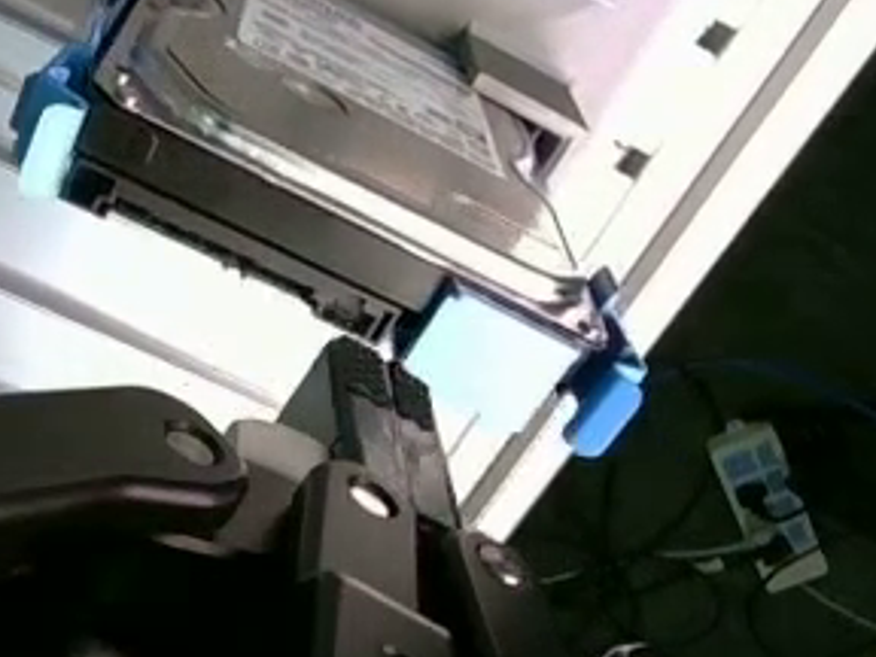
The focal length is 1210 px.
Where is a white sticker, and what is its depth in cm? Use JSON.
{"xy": [296, 25], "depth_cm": 26.5}
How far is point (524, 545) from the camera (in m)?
1.453
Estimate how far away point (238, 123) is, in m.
0.201
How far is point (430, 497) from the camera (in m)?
0.137
